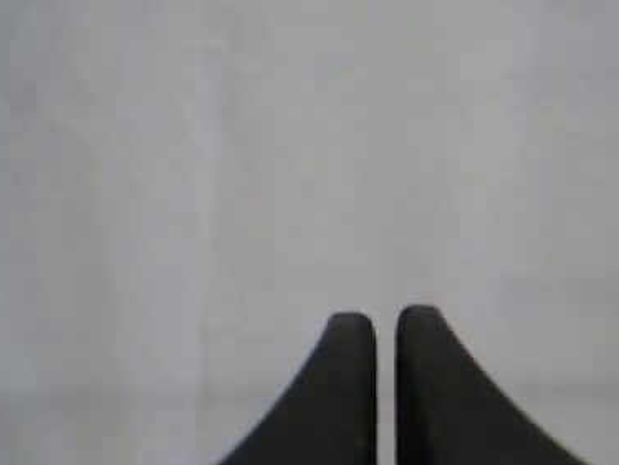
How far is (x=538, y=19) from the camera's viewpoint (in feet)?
2.220

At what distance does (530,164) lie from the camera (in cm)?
70.8

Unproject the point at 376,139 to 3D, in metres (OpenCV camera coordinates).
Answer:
(0.059, -0.081, 0.707)

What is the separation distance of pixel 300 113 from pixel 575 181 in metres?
0.250

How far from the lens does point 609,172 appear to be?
2.322 feet

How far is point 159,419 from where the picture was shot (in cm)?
78.0

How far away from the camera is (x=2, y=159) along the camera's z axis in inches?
28.45

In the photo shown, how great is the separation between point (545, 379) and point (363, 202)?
0.784 feet

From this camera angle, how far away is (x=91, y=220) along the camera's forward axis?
73.4 centimetres

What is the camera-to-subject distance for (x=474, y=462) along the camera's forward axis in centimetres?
7.5

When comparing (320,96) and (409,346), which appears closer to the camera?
(409,346)

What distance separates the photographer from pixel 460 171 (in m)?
0.712

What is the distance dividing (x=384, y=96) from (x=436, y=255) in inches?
5.94

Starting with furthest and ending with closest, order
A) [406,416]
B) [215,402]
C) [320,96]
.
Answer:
[215,402] → [320,96] → [406,416]

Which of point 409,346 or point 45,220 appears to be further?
point 45,220

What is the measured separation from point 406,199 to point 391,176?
0.025 meters

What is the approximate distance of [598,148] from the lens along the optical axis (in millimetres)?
703

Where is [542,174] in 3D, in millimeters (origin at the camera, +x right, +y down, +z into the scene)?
(206, -51, 710)

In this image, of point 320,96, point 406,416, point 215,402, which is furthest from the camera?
point 215,402

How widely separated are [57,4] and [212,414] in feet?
1.280

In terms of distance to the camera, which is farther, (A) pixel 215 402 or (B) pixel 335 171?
(A) pixel 215 402

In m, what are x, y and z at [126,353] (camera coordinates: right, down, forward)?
(-0.166, 0.109, 0.764)

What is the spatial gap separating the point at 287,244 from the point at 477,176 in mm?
180
